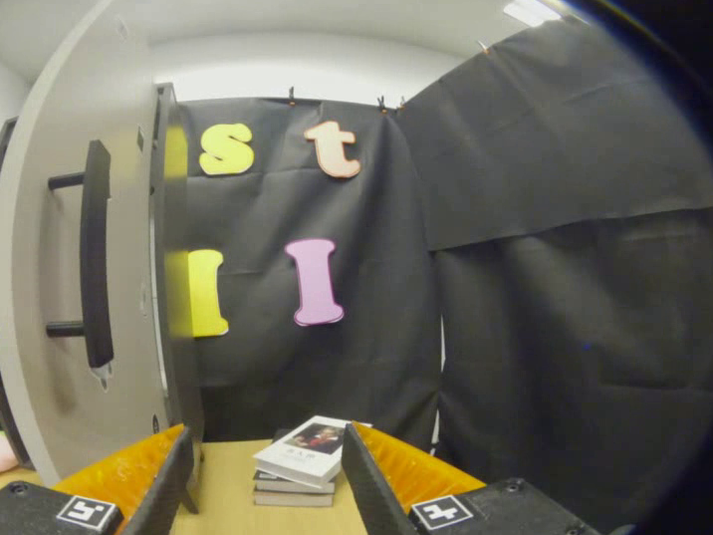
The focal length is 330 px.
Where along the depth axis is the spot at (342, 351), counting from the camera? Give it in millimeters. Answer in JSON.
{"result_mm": 844}

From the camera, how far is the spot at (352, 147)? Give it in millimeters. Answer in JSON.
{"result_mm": 950}

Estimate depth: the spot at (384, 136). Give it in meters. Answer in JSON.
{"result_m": 0.973}

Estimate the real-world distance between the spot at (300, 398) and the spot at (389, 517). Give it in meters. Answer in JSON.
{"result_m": 0.825}

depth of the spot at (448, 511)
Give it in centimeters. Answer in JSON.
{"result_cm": 6.3}

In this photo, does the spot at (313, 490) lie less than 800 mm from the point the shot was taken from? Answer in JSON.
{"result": true}

